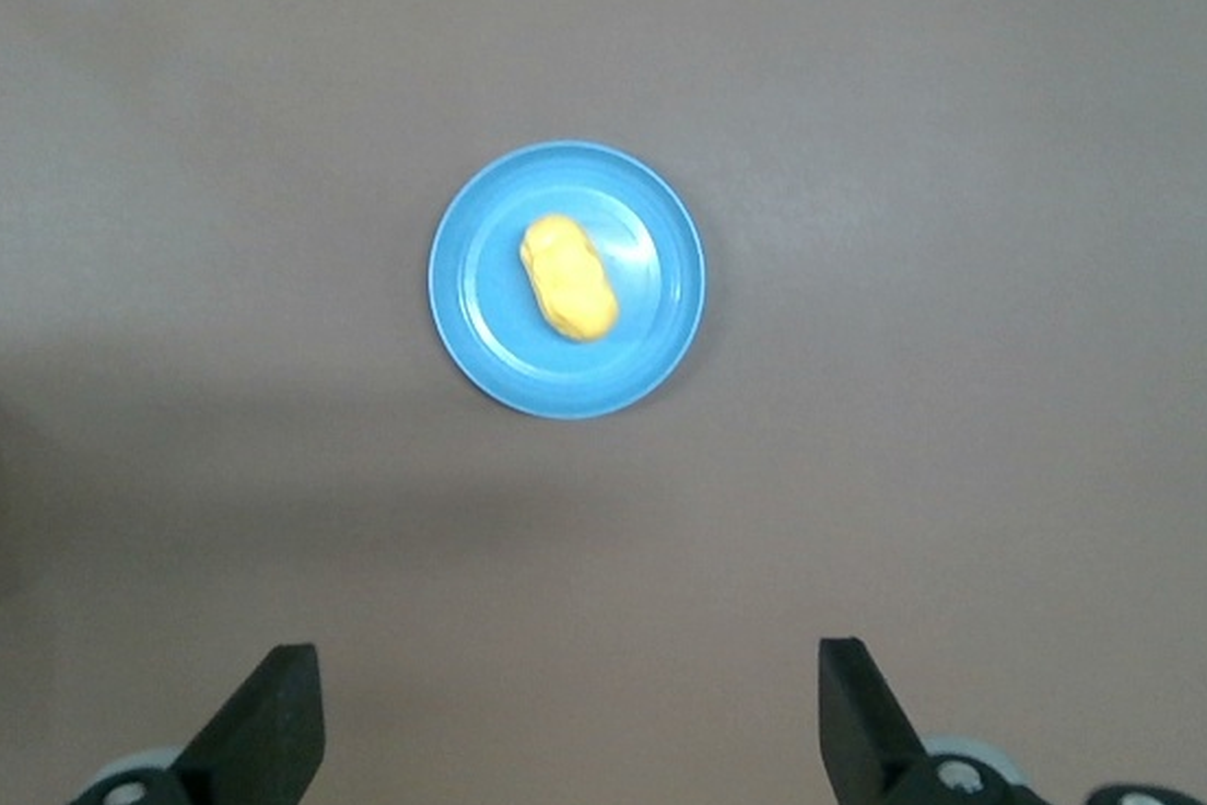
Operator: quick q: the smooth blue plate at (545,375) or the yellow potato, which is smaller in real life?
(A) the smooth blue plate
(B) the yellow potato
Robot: (B)
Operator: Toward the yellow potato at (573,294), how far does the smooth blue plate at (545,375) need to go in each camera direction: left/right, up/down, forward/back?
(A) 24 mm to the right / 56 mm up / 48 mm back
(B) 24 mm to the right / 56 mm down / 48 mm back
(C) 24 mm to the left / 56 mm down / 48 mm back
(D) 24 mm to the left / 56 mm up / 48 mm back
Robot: (A)
